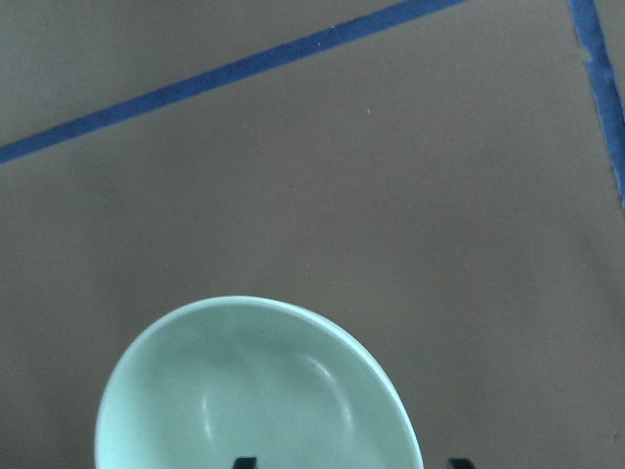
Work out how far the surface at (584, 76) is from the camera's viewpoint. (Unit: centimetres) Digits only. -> 18.5
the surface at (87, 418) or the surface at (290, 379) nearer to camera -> surface at (290, 379)
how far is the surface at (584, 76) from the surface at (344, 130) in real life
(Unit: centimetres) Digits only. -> 10.2
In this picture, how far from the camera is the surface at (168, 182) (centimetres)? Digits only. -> 22.9
